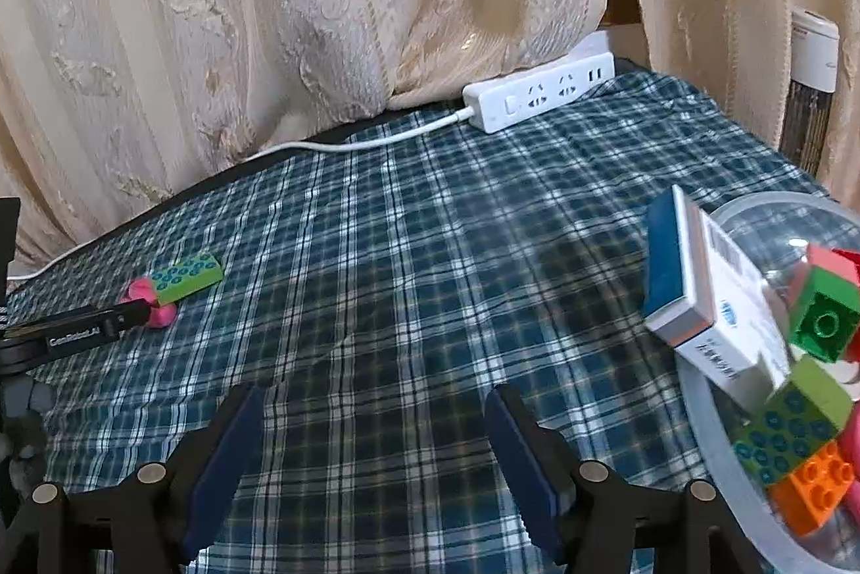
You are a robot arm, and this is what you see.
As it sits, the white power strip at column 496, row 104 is four centimetres tall.
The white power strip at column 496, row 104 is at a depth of thirty-four centimetres.
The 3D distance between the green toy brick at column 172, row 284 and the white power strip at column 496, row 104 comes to thirty-two centimetres.
